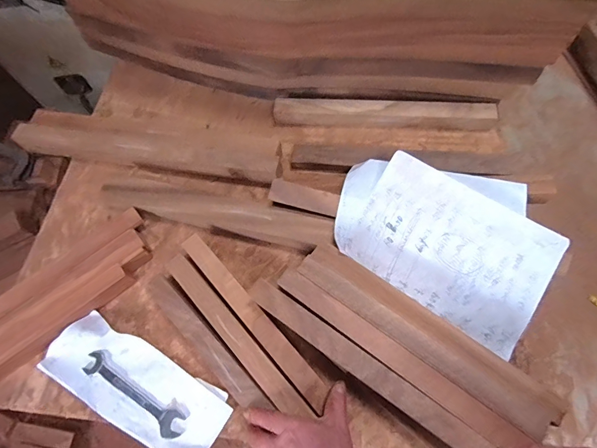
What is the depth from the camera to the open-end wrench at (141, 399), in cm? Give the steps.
Edge pixels: (89, 354), (182, 432)
Real span across the line of sight ≈ 18.3 cm
Apparent span = √((182 − 89)² + (432 − 354)²) = 121 px
Focal length ≈ 370 px
Distance = focal length × real span ÷ apparent span = 370 × 18.3 ÷ 121 = 56.0 cm
